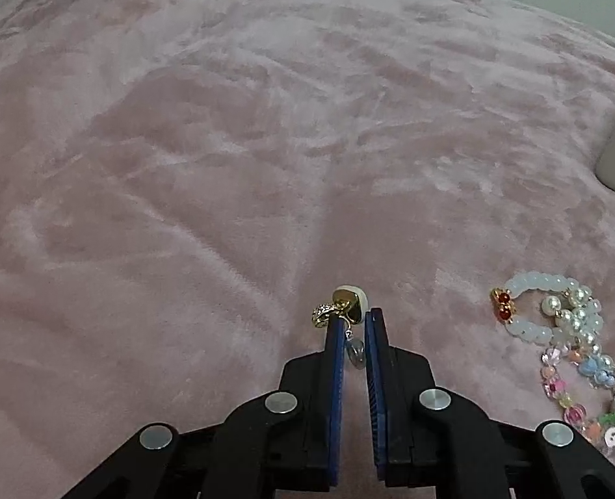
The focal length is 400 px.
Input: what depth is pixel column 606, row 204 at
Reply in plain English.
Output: From the lens, pixel column 606, row 204 is about 23.5 centimetres away.
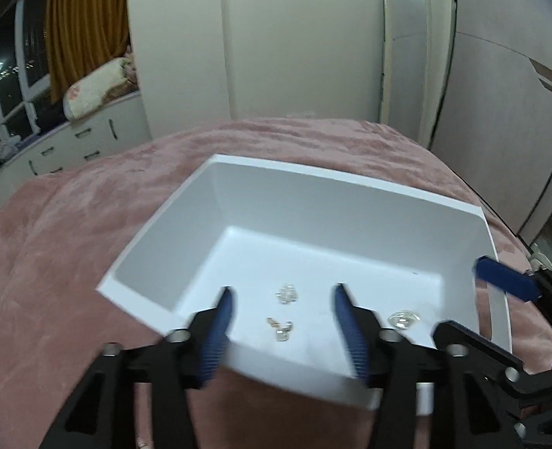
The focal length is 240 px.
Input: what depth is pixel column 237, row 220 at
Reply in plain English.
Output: From the lens, pixel column 237, row 220 is about 28.8 centimetres away.
